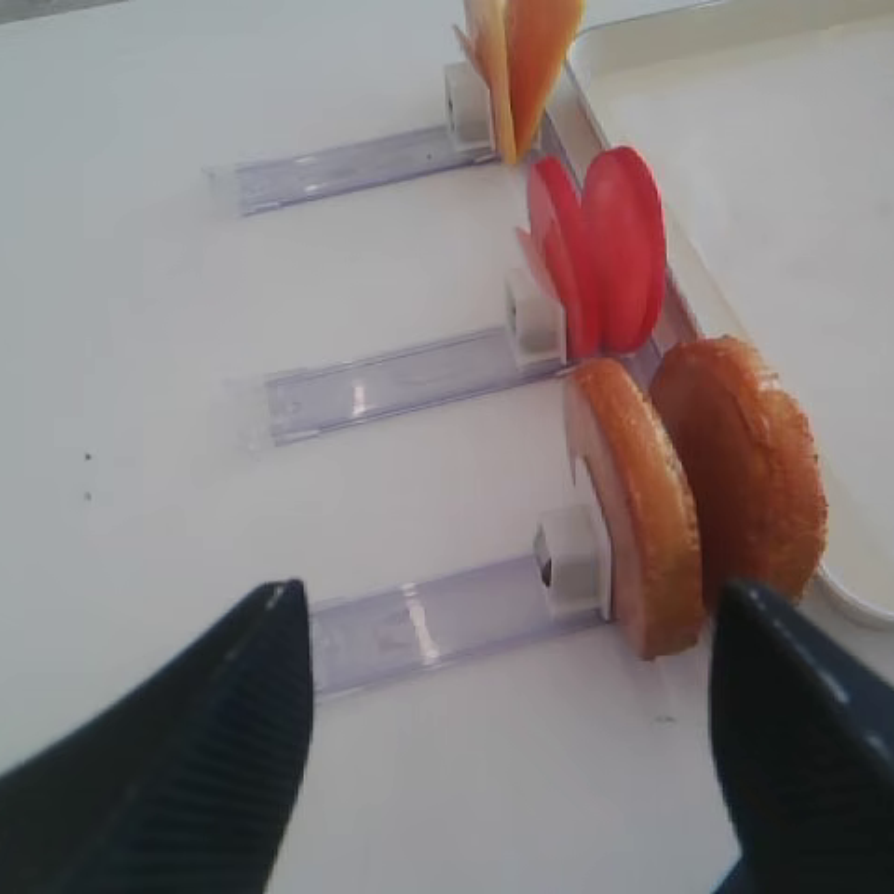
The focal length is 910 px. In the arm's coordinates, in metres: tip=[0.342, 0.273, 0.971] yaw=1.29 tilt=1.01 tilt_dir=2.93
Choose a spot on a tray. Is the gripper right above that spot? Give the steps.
Tray: pixel (872, 259)
Spot straight below the gripper: (576, 880)
Offset right in the picture ~ 0.150 m
Offset up in the picture ~ 0.251 m
Picture right, in the arm's axes = (cos(yaw), sin(yaw)) = (cos(1.29), sin(1.29)) = (0.277, 0.961)
Picture up, in the arm's axes = (-sin(yaw), cos(yaw)) = (-0.961, 0.277)
Move = offset right * picture right + offset up * picture up = 0.150 * (0.277, 0.961) + 0.251 * (-0.961, 0.277) = (-0.200, 0.214) m
New position = tip + move = (0.342, 0.273) + (-0.200, 0.214) = (0.142, 0.487) m
Length of the move = sqrt((-0.200)**2 + 0.214**2) = 0.293 m
Lined up (within 0.02 m)? 0.293 >= 0.02, so no
